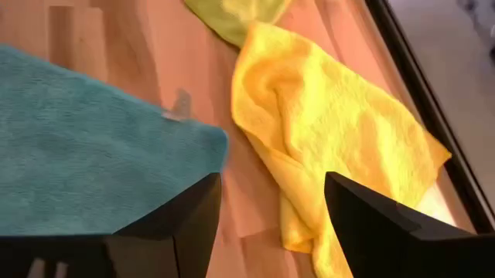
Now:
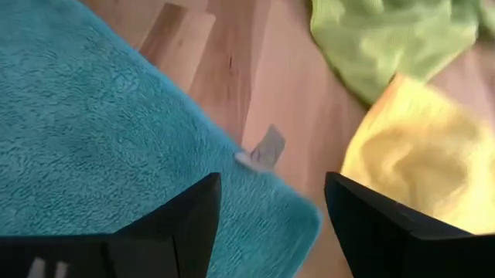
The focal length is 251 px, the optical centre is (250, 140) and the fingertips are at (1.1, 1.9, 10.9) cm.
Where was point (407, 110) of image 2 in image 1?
[264, 46]
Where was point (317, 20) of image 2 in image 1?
out of view
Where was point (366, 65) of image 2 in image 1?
[233, 19]
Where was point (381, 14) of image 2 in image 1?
out of view
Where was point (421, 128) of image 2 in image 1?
[275, 56]
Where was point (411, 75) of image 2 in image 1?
[266, 17]
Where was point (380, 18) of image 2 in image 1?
out of view
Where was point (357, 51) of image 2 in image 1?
[224, 10]
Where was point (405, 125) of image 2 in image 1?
[265, 57]
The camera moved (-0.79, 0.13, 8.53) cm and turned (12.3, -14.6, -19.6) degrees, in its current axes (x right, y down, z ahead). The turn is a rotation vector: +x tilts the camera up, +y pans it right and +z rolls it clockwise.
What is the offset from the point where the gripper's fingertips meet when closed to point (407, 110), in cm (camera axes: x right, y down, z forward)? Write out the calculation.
Match in image 1: (264, 46)
Lens distortion: small
Without the rotation = (264, 46) rotated by (-12.3, 14.6, 19.6) degrees = (350, 120)
Parallax in x = 350 - 407 = -57 px
Pixels from centre = 350 - 250 = 100 px
Depth = (focal length · move right - pixels from centre · move ahead) / parallax = (251 · (-0.79) - 100 · 8.53) / (-57) = (-198.29 - 853) / (-57) = -1051.29 / (-57) = 18.4 cm
Right of the camera = (x - centre x) · depth / focal length = (407 - 250) · 18.4 / 251 = 11.5 cm
Down from the camera = (y - centre y) · depth / focal length = (110 - 140) · 18.4 / 251 = -2.2 cm
Offset = (right, down, depth) - fingertips = (11.5, -2.2, 18.4) - (1.1, 1.9, 10.9) = (10.4, -4.1, 7.5) cm
Would the fingertips close on that exact spot? no
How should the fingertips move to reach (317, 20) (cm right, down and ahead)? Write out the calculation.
Match in image 1: out of view, so can't triangulate
Estimated depth ≈ 22.4 cm
Right of the camera = (x - centre x) · depth / focal length = (317 - 250) · 22.4 / 251 = 6.0 cm
Down from the camera = (y - centre y) · depth / focal length = (20 - 140) · 22.4 / 251 = -10.7 cm
Offset = (right, down, depth) - fingertips = (6.0, -10.7, 22.4) - (1.1, 1.9, 10.9) = (4.9, -12.6, 11.5) cm
Would the fingertips close on that exact spot? no
